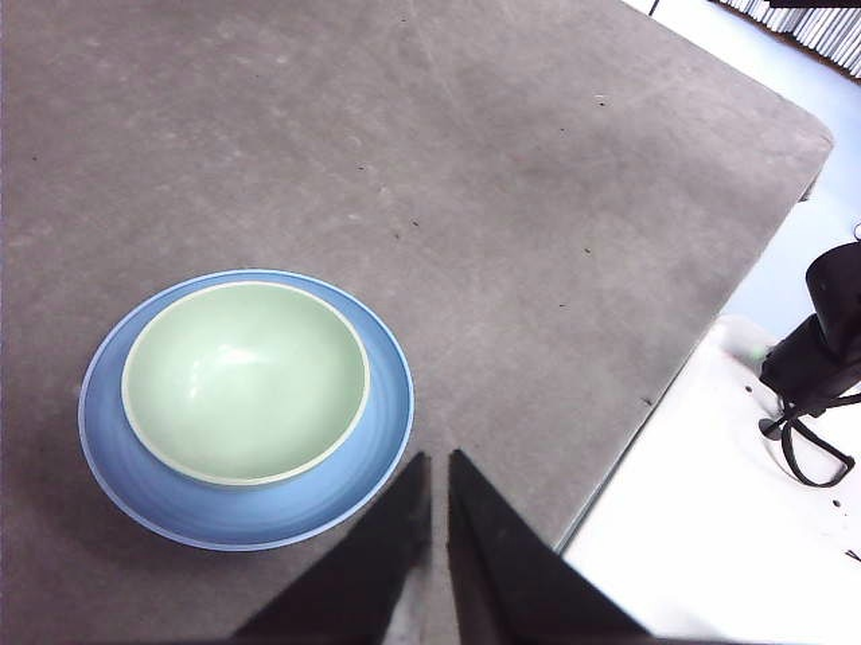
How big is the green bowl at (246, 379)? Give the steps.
Real size ≈ 13.5 cm
Edges: (121, 383), (369, 383)
Apparent size = 369 - 121 = 248 px
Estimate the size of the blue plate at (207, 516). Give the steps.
Real size ≈ 18.9 cm
Edges: (78, 410), (412, 410)
Apparent size = 412 - 78 = 334 px
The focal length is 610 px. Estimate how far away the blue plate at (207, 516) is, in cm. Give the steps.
Distance = focal length * real size / apparent size = 610 * 18.9 / 334 = 34.5 cm
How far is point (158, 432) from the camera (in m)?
0.345
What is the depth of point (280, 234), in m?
0.499
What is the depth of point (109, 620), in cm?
31.8
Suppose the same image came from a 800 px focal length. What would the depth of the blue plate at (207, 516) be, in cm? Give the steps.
Distance = focal length * real size / apparent size = 800 * 18.9 / 334 = 45.3 cm
